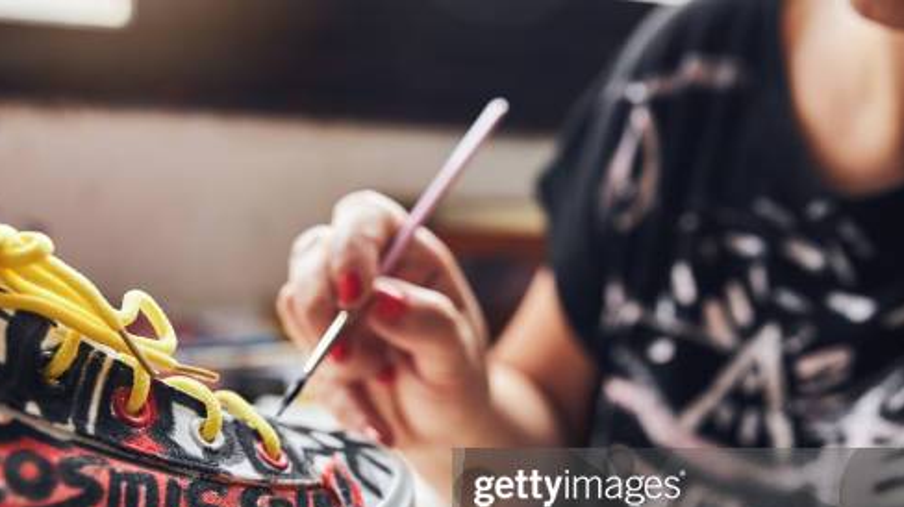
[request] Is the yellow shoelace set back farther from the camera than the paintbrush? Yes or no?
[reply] no
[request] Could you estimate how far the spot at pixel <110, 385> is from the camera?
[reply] The spot at pixel <110, 385> sits about 0.356 m away.
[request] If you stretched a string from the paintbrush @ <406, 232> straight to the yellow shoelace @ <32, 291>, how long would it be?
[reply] 0.186 m
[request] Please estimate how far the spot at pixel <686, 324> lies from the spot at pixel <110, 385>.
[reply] About 0.295 m, straight-line.
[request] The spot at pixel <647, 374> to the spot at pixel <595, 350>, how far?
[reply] About 0.046 m apart.
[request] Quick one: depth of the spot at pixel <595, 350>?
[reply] Somewhere near 0.619 m.
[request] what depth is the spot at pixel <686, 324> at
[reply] The spot at pixel <686, 324> sits about 0.565 m away.
